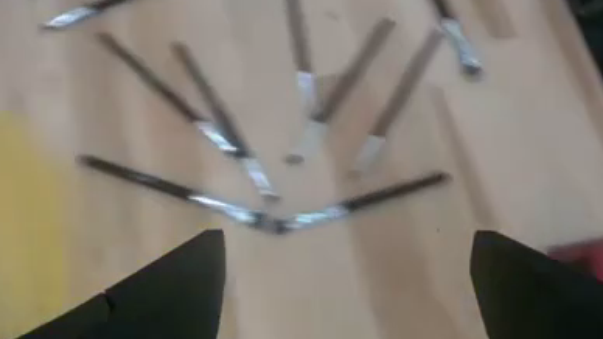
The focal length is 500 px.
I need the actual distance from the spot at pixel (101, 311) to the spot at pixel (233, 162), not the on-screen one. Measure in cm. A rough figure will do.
29
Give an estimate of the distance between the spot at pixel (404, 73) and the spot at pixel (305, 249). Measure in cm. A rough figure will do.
16
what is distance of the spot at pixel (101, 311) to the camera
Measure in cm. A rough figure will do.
7
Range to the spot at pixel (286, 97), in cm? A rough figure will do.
38
